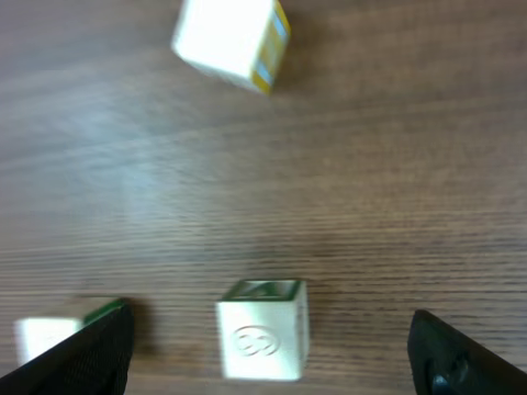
Please report the left/right offset of the cream cube at pixel (232, 32) from the gripper. Use a full sentence.
The left/right displacement of the cream cube at pixel (232, 32) relative to the tool tip is 0.014 m left.

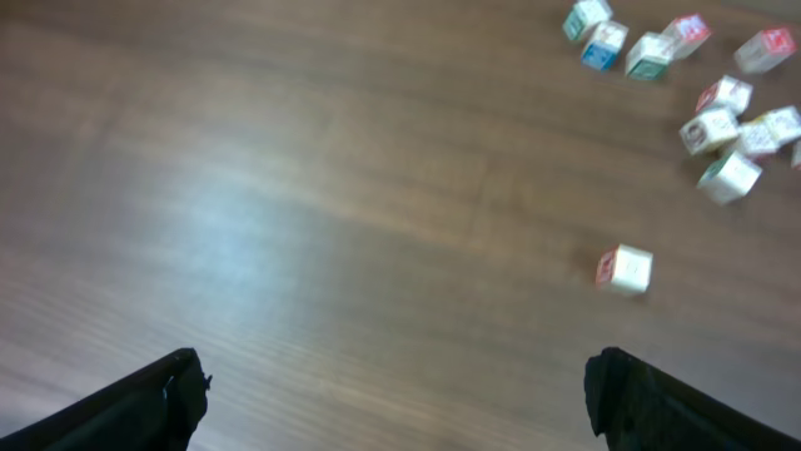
Please report the left/right offset of the cream cube at pixel (730, 177) from the gripper. Use a full sentence.
The left/right displacement of the cream cube at pixel (730, 177) relative to the tool tip is 0.307 m right.

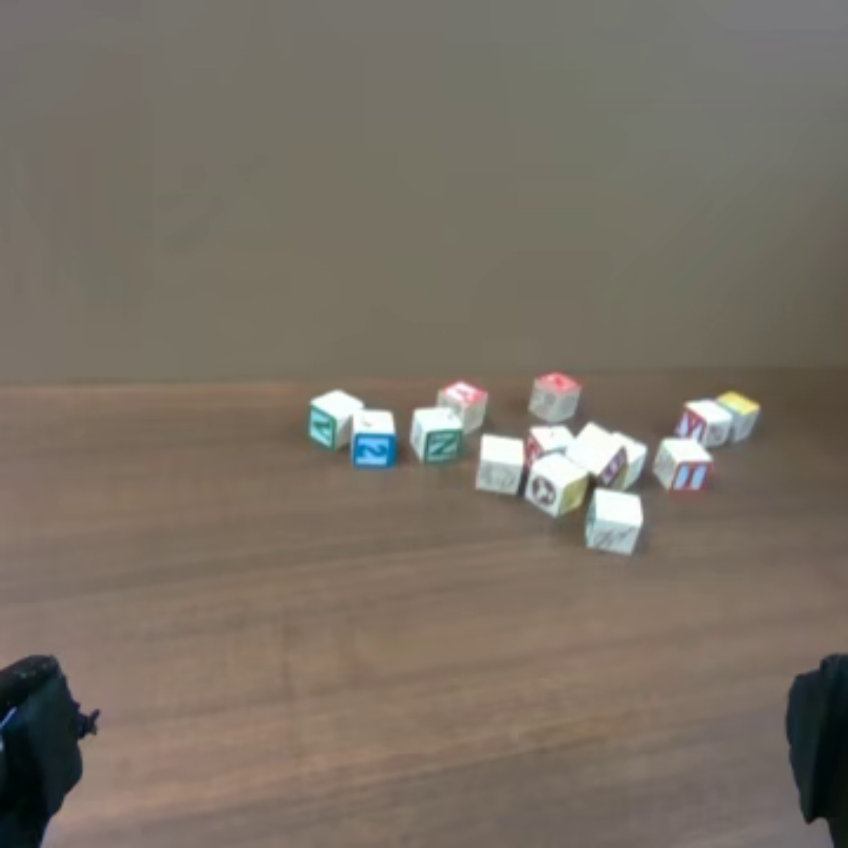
Please report the left/right offset of the plain-faced cube at pixel (554, 481) from the gripper. Use a full sentence.
The left/right displacement of the plain-faced cube at pixel (554, 481) relative to the tool tip is 0.075 m right.

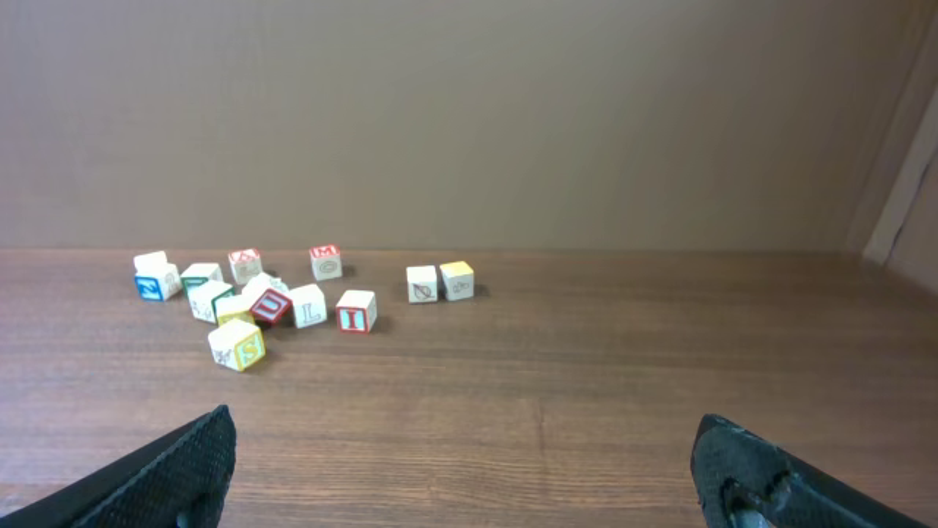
Please report the left/right offset of the cream cube at pixel (421, 273) from the gripper. Use a full sentence.
The left/right displacement of the cream cube at pixel (421, 273) relative to the tool tip is 0.048 m left.

